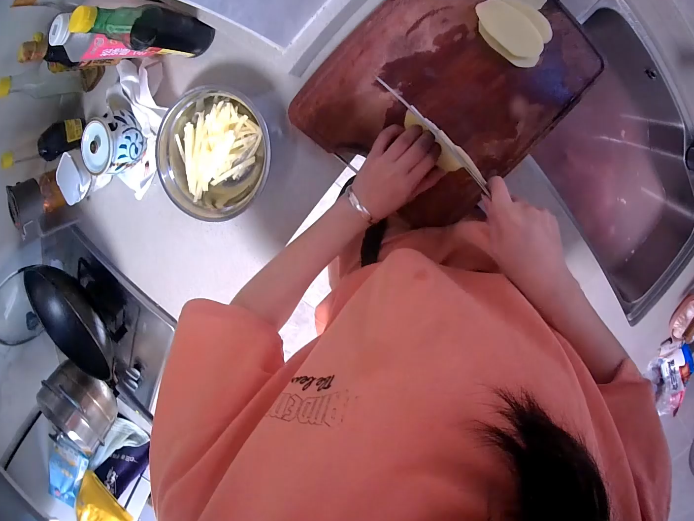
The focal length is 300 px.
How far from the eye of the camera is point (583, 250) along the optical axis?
0.396m

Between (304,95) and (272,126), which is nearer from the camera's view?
(304,95)

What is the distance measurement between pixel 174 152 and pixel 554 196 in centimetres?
57.9

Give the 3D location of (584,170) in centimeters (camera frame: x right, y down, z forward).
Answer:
(50.3, -19.3, 47.8)

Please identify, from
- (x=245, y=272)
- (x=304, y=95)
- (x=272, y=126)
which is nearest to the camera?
(x=304, y=95)

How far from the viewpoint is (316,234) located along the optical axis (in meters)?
0.364

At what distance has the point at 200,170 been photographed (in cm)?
38.9

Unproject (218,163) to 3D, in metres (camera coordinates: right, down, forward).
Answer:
(-0.182, -0.135, 0.385)

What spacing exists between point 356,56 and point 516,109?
21.0 centimetres

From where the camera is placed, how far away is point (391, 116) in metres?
0.334

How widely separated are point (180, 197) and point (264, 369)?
285mm

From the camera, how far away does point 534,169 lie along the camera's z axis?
14.69 inches

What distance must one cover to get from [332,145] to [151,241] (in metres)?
0.394

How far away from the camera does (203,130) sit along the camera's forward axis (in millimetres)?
364

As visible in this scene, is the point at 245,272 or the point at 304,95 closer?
the point at 304,95

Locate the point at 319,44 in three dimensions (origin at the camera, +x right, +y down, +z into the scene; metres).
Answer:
(-0.037, -0.267, 0.304)

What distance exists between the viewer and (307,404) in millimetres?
176

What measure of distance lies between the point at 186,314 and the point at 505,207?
1.126ft

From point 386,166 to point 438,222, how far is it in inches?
4.70

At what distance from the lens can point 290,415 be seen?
0.173 m

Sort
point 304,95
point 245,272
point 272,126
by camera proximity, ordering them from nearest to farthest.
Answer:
1. point 304,95
2. point 272,126
3. point 245,272

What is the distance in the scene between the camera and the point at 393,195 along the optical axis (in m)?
0.330
